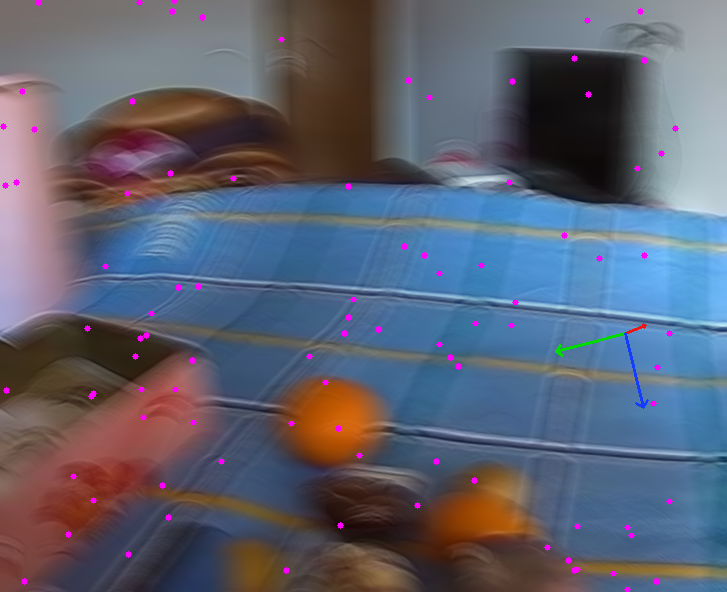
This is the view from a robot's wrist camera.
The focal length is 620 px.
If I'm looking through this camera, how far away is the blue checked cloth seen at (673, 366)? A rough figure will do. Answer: 342 mm, roughly.
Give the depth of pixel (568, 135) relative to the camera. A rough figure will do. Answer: I'd say 1818 mm.
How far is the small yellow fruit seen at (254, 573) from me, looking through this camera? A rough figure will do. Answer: 206 mm from the camera.
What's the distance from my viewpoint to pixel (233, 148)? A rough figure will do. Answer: I'd say 3545 mm.
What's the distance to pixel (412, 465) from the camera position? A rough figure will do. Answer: The depth is 284 mm.
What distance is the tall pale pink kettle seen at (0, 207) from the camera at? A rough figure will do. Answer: The depth is 461 mm.
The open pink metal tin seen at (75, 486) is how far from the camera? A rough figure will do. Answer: I'd say 243 mm.
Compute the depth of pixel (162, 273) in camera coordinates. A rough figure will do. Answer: About 550 mm from the camera.
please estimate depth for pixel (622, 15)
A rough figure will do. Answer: Its depth is about 1688 mm.
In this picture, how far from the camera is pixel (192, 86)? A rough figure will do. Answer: Depth: 4084 mm.
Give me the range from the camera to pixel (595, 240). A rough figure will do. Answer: Close to 454 mm.
